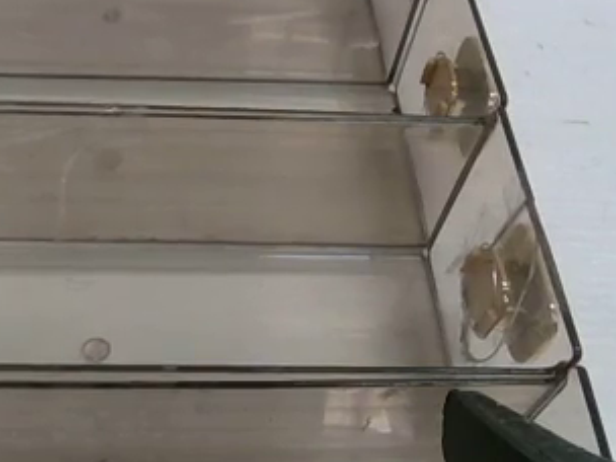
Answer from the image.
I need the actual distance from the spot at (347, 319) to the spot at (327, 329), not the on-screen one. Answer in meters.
0.008 m
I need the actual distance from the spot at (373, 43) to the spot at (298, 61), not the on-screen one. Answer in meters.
0.034 m
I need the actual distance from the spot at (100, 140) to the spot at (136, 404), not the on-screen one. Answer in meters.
0.080 m
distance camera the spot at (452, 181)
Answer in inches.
9.9 in
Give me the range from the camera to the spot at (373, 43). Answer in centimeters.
33.5 cm
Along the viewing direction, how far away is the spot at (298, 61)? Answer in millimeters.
322 mm
